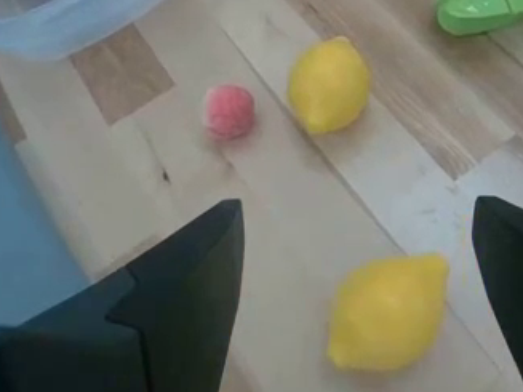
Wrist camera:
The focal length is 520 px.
1. Swinging the camera right or left would put the yellow lemon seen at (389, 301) farther from the centre of view. Which is it?
Left
2. If the image were rotated a full 360 degrees, which side would the yellow lemon be on, left or right?
Right
